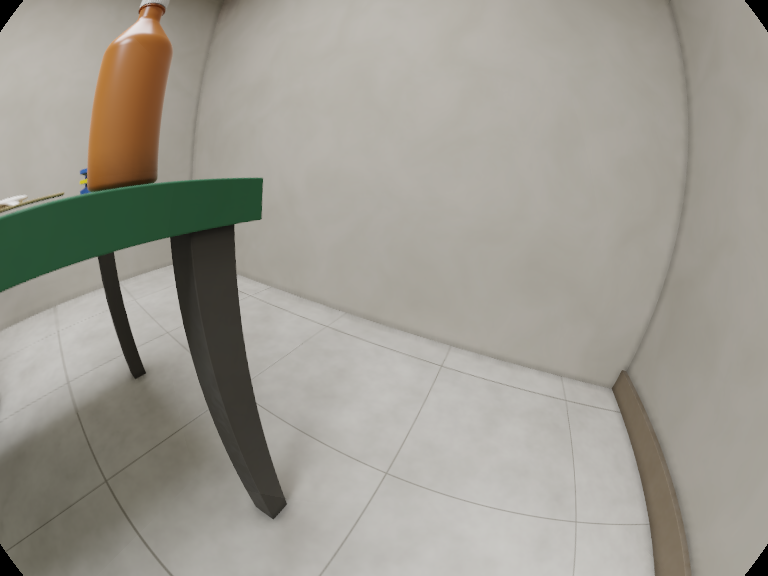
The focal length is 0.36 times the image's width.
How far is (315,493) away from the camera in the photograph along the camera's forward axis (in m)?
0.570

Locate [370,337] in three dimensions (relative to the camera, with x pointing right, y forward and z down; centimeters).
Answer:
(-6.6, 134.3, 24.2)

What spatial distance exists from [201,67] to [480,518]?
3221mm

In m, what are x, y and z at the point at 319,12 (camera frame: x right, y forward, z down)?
(-0.382, 1.037, -1.633)

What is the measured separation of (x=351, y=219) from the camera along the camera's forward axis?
4.483 feet

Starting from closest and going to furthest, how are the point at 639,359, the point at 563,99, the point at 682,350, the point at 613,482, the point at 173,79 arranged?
the point at 613,482
the point at 682,350
the point at 563,99
the point at 639,359
the point at 173,79

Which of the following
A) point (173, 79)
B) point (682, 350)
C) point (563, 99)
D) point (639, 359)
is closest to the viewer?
point (682, 350)

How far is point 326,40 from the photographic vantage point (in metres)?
1.093

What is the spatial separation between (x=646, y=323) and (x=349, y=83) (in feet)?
6.102

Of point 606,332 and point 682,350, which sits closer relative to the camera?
point 682,350

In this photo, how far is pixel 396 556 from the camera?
42.6cm

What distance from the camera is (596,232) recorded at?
905 mm

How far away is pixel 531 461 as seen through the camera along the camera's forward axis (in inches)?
27.27

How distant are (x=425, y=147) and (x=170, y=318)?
1561 mm

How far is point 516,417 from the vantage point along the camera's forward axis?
35.03 inches

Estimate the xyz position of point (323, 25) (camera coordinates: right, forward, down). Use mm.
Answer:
(-347, 1063, -1506)

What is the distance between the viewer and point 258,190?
0.279m

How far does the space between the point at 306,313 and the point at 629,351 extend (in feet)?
5.591

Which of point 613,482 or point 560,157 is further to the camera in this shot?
point 560,157

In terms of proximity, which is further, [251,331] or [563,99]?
[251,331]

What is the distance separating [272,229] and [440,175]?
1.068 meters

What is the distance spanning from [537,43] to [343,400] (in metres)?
1.670

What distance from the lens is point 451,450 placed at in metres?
0.751
